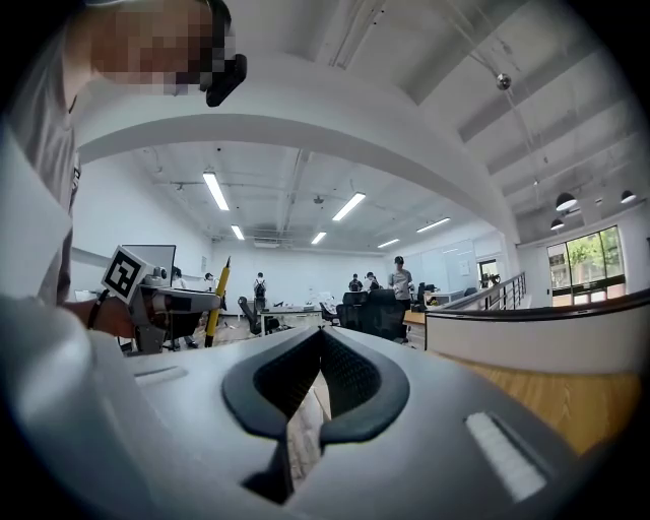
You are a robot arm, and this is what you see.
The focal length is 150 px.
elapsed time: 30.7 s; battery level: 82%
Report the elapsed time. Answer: The elapsed time is 30.7 s.
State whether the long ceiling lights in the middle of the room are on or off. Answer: The long ceiling lights are on.
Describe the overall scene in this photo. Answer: A fisheye camera looks past a gripper into a bright, white-walled room with desks, office chairs and several people in the background. A person with a blurred face leans in at the upper left.
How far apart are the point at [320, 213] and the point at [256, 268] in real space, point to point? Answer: 316cm.
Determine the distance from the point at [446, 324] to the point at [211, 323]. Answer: 114cm.
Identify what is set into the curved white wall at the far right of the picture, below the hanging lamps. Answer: It is a window with greenery visible outside.
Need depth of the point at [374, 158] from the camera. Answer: 106cm.
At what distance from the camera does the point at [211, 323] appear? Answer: 21cm.
